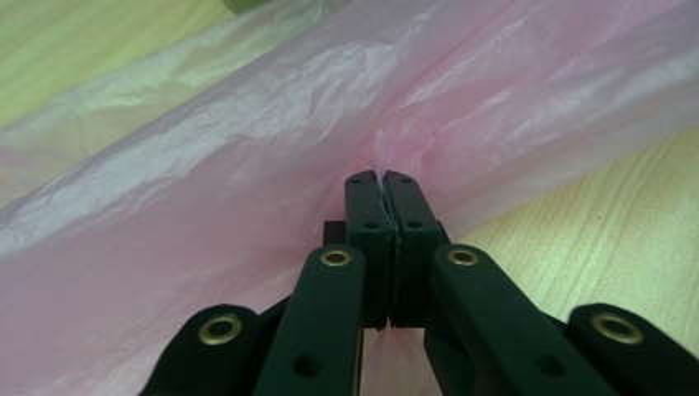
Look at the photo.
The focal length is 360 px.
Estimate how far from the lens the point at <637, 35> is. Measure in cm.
12.6 centimetres
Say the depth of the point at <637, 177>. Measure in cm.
11.7 centimetres
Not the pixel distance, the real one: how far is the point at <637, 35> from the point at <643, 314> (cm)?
9.7 centimetres
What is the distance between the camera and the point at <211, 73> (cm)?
14.9 centimetres
